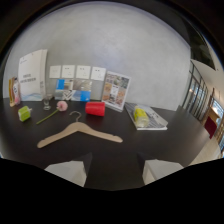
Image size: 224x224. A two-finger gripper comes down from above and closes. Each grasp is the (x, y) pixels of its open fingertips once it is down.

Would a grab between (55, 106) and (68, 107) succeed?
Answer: Yes

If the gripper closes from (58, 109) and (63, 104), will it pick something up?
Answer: Yes

